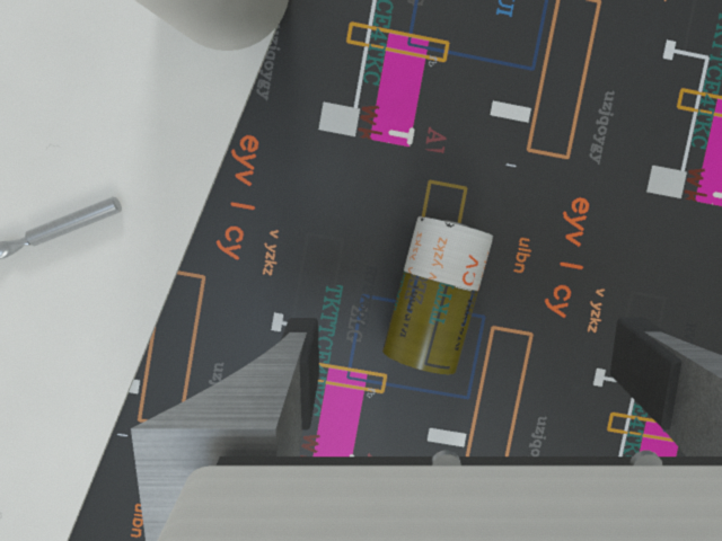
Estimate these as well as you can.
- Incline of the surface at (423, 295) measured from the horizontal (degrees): 30°
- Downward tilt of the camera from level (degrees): 85°
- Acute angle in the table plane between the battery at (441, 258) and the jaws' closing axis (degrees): 75°
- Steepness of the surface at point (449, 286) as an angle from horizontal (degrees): 3°
